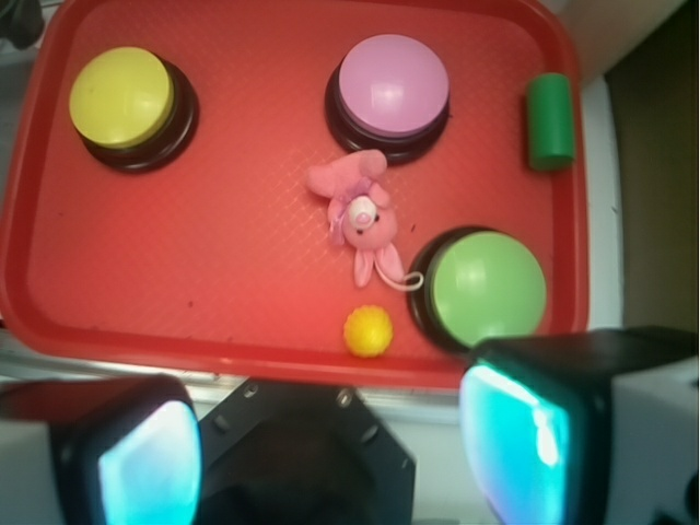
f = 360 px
Zoomed in at the top of this image and scrolling down, which of the pink button at pixel (391, 90) or the green button at pixel (486, 286) comes into view first? Format: JSON
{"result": "the pink button"}
Between the bunny at pixel (360, 213) and the green button at pixel (486, 286), which would min() with key set to pixel x return, the green button at pixel (486, 286) or the bunny at pixel (360, 213)? Format: JSON
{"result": "the bunny"}
Is it false that the green button at pixel (486, 286) sits left of the photo's centre? Format: JSON
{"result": "yes"}
